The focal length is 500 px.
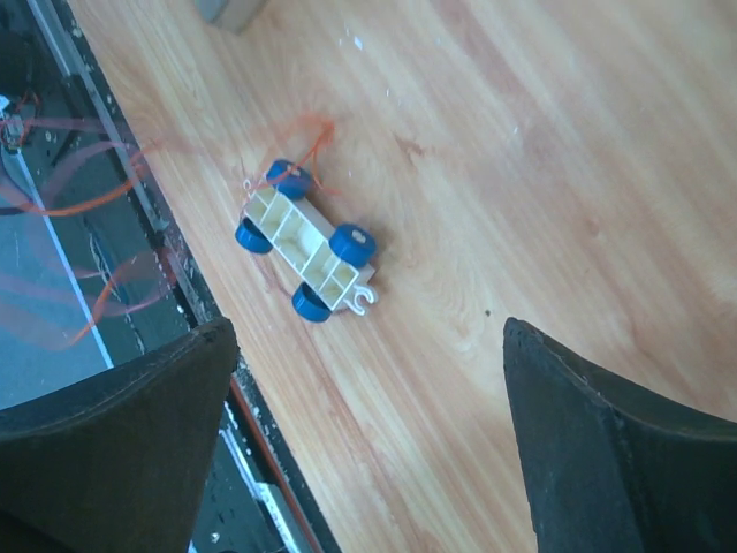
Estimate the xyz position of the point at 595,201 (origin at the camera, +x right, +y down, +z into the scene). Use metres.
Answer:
(0.112, -0.037, 0.238)

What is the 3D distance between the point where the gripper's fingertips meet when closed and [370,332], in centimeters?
17.1

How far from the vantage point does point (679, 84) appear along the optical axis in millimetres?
215

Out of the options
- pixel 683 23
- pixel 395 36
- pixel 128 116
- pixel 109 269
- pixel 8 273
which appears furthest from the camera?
pixel 8 273

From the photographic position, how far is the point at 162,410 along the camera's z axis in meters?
0.10

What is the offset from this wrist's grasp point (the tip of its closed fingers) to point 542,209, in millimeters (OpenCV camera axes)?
(92, -52, 103)

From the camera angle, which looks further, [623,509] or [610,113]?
[610,113]

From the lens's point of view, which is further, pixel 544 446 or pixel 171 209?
pixel 171 209

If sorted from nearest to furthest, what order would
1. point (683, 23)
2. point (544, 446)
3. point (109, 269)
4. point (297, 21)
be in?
point (544, 446), point (683, 23), point (297, 21), point (109, 269)

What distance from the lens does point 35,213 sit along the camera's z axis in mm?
524

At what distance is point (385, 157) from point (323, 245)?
0.07 meters

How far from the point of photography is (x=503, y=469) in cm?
27.9

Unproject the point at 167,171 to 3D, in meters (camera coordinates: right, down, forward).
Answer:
(-0.165, -0.087, 0.411)

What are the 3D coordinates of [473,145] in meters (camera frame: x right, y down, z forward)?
(0.058, -0.072, 0.269)

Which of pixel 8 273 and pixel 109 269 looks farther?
pixel 8 273

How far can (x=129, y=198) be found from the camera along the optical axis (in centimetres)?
44.3

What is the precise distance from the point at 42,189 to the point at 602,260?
1.743 ft

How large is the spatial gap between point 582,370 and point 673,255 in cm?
16.0

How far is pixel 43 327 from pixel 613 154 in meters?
0.57

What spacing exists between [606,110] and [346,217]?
0.16m

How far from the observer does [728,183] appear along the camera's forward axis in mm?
209

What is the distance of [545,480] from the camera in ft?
0.35

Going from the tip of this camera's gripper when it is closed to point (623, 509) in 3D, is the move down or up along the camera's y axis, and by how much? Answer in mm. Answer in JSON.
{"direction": "down", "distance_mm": 18}

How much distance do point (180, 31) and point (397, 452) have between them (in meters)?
0.35

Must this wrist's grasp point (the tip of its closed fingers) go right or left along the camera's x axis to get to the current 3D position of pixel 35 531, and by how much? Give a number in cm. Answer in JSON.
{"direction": "left", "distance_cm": 4.4}

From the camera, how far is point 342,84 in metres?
0.31

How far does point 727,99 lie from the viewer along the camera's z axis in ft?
0.68
